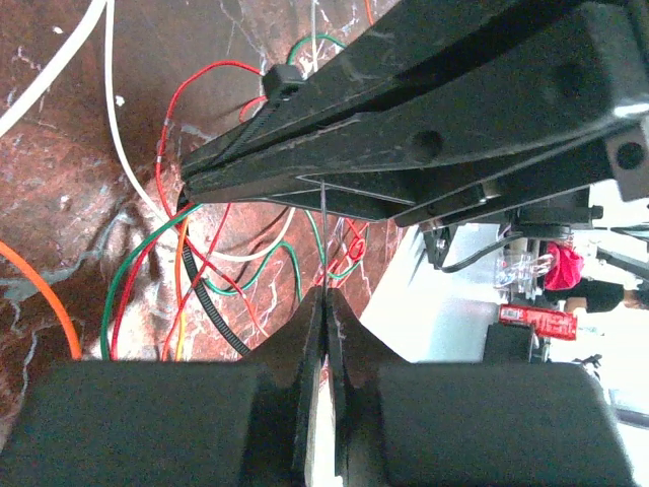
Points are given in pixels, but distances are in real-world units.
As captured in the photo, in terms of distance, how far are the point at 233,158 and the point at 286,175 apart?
19 mm

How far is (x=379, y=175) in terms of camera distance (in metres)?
0.137

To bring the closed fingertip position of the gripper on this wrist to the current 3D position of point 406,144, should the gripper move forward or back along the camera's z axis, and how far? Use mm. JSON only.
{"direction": "back", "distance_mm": 48}

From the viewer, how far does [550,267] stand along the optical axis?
77.6 centimetres

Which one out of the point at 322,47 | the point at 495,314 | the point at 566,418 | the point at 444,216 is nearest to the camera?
the point at 566,418

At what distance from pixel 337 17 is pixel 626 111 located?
21.3 centimetres

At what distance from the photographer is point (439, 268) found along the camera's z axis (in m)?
0.396

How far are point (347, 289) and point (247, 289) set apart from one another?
0.101m

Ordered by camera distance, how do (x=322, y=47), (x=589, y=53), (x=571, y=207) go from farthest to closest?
(x=571, y=207) > (x=322, y=47) > (x=589, y=53)

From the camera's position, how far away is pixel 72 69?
123mm

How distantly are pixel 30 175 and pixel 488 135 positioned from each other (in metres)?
0.126

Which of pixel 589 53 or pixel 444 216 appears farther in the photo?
pixel 444 216

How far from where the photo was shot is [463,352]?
0.583m

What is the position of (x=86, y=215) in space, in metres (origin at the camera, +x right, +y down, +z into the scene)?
(-0.078, -0.010, 0.129)

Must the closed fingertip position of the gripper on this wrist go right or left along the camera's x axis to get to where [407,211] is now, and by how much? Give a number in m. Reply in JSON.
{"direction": "right", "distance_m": 0.037}

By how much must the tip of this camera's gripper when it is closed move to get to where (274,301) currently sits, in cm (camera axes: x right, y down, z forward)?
(-2.1, 1.3, 6.4)

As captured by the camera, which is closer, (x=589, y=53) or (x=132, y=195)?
(x=589, y=53)

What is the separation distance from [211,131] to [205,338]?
0.090m

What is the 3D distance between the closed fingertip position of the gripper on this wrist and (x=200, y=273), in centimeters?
5.1

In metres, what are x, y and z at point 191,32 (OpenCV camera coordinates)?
(-0.054, -0.085, 0.158)

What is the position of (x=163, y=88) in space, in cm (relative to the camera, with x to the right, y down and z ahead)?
(-6.1, -5.9, 14.9)

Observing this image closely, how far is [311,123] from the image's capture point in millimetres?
114

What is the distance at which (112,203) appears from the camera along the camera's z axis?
136mm

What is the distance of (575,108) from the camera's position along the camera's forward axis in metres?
0.078

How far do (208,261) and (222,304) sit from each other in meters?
0.023

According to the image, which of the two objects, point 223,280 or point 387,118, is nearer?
point 387,118

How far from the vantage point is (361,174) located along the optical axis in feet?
0.436
